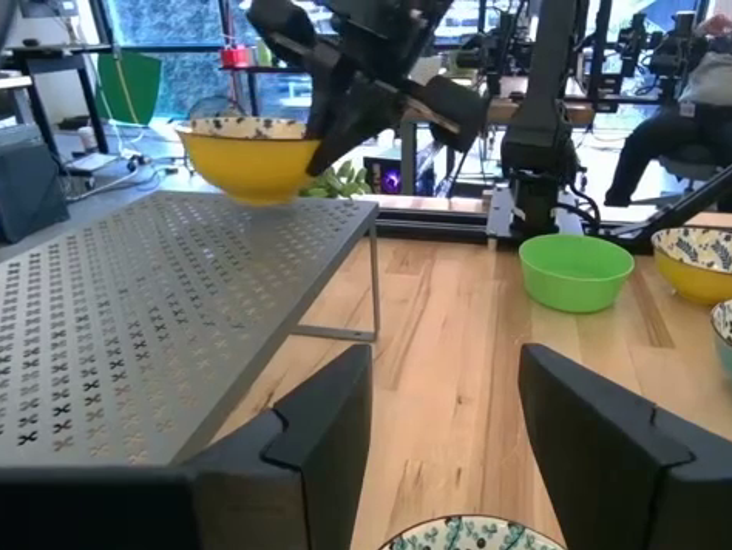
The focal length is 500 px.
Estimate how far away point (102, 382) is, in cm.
21.7
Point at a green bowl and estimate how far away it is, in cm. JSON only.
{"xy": [582, 291], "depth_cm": 49.8}
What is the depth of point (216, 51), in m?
4.024
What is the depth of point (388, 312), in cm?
52.9
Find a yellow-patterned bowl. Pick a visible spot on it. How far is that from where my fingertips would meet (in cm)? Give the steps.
Where the fingertips would meet: pixel (449, 370), depth ≈ 11.0 cm
Yellow-patterned bowl: pixel (250, 153), depth ≈ 34.0 cm
Forward = object depth - fingertip depth = 34.0 - 11.0 = 23.0 cm
Right of the fingertips ≈ -11.4 cm
Down from the fingertips ≈ -10.7 cm
Straight-line distance = sqrt(forward^2 + right^2 + down^2) = sqrt(23.0^2 + (-11.4)^2 + (-10.7)^2) = 27.8 cm
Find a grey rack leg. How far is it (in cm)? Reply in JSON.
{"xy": [323, 329], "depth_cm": 49.7}
